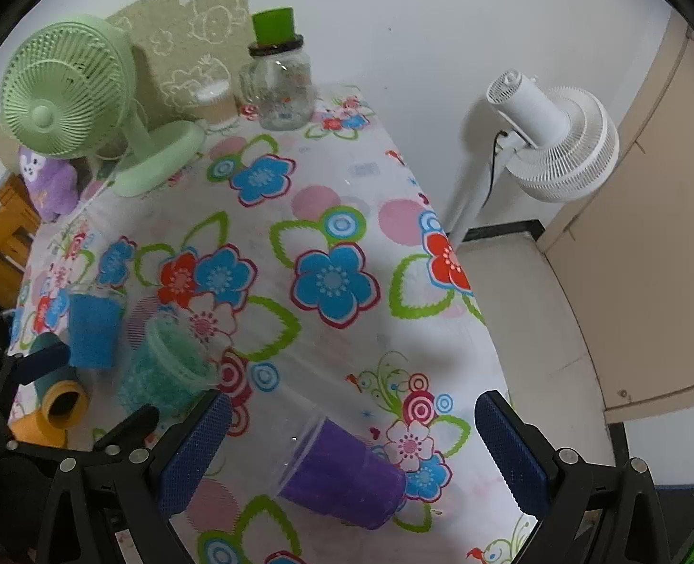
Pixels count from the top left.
### Distance from camera to the teal cup near (169, 369) minus distance to the purple cup near (340, 468): what is it?
[A] 1.3 cm
[B] 2.7 cm
B

### Depth of the white floor fan near (554, 135) from the viewer?
[A] 39.9 cm
[B] 143.7 cm
[C] 75.7 cm
[D] 21.0 cm
A

### So which is further, the point at (133, 292) or the point at (422, 375)?
[A] the point at (422, 375)
[B] the point at (133, 292)
B

### distance camera the point at (164, 156)
[A] 13.1 cm
[B] 21.6 cm
[C] 35.5 cm
[D] 8.0 cm
C

### Give me the range from the camera to the point at (176, 450).
[A] 6.5 cm
[B] 1.9 cm
[C] 3.5 cm
A

